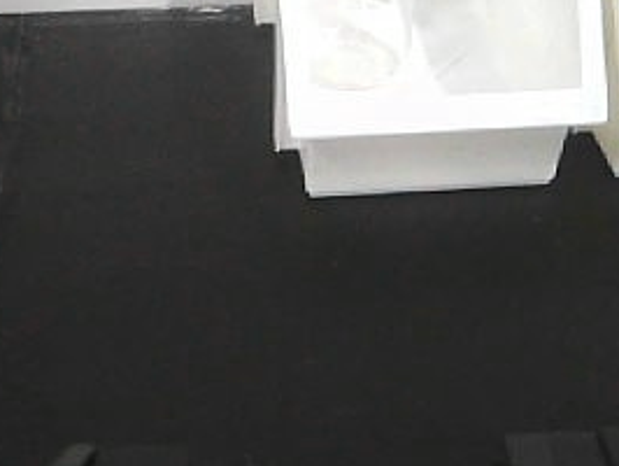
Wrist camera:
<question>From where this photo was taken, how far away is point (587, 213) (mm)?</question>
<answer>568 millimetres</answer>
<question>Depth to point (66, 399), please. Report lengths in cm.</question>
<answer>47 centimetres</answer>
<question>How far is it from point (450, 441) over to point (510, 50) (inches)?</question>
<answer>10 inches</answer>
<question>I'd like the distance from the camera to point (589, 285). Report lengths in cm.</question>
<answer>53 centimetres</answer>
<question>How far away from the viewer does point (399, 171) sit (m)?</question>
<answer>0.56 metres</answer>
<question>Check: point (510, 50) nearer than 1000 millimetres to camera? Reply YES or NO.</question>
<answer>YES</answer>
